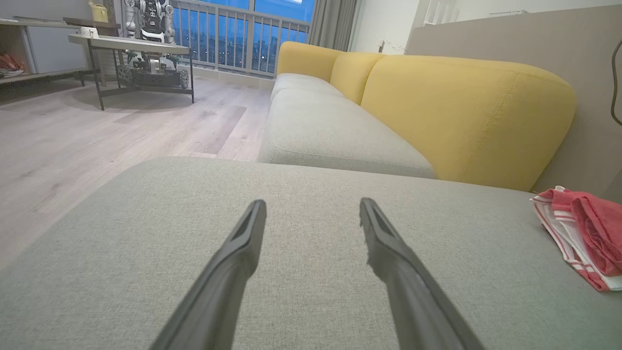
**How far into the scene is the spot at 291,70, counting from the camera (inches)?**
About 102.2 in from the camera.

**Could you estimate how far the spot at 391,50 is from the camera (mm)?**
1997 mm from the camera.

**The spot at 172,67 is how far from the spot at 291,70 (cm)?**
Looks like 124.9 cm.

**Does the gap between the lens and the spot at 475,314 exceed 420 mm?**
no

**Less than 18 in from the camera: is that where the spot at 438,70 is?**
no

